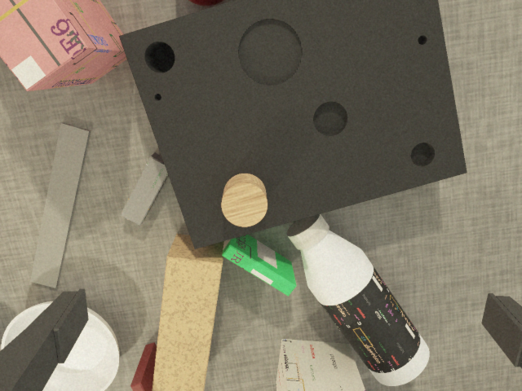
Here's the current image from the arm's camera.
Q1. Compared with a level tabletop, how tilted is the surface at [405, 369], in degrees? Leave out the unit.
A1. 5

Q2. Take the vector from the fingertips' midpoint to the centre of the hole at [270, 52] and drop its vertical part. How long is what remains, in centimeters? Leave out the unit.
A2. 6.6

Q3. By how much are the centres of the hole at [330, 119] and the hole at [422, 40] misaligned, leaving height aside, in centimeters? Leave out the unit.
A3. 7.4

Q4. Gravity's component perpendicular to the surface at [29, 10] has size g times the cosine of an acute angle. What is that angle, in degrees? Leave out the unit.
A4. 0

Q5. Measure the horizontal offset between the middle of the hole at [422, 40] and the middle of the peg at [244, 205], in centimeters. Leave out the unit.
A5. 15.0

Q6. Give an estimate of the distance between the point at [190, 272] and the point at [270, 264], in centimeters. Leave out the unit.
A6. 6.0

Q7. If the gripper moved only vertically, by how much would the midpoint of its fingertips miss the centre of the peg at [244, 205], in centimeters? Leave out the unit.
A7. 2.9

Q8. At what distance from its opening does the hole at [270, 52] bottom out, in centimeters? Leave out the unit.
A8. 0.3

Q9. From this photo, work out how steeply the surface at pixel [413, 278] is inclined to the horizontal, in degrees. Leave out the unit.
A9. 0

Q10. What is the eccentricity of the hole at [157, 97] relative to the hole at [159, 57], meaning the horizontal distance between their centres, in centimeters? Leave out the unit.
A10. 2.5

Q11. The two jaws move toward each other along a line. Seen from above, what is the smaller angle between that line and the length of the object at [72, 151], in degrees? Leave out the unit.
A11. 74

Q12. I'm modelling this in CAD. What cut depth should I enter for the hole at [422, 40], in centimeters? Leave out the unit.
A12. 0.8

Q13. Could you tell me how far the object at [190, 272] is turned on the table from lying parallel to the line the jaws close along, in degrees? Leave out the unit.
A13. 82

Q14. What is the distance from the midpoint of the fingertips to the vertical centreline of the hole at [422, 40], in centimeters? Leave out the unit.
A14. 12.4

